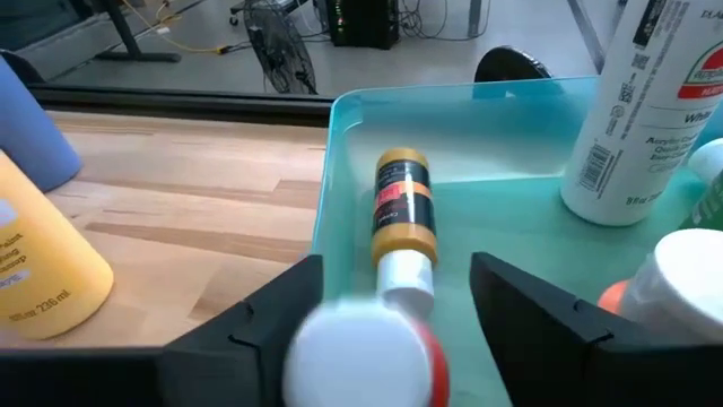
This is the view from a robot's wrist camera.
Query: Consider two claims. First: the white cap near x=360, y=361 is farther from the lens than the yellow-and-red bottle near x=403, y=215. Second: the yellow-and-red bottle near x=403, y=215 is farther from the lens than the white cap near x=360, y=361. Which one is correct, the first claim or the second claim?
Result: the second claim
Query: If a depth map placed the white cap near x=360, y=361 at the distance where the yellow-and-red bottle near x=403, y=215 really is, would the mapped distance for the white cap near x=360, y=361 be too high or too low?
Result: too high
